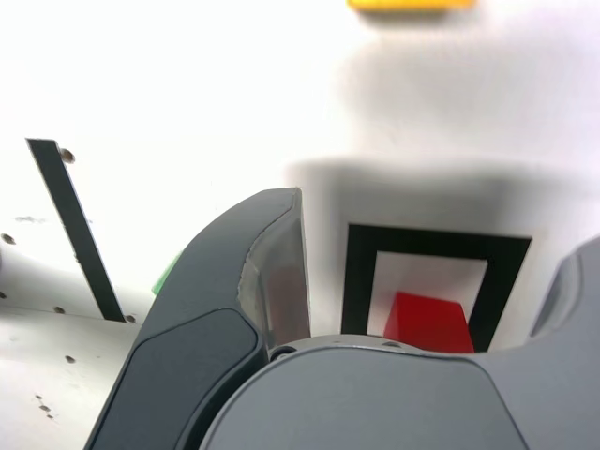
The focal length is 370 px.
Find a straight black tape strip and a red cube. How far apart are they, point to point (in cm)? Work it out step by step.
Straight black tape strip: pixel (75, 231), depth ≈ 24.7 cm
Red cube: pixel (429, 321), depth ≈ 20.9 cm
Offset in the image plane ≈ 23.3 cm
Depth offset = 24.7 - 20.9 = 3.8 cm
Distance = √(offset in the image plane² + depth offset²) = √(23.3² + 3.8²) = 23.6 cm
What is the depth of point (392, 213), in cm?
19.9
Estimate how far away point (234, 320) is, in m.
0.073
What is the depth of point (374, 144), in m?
0.181
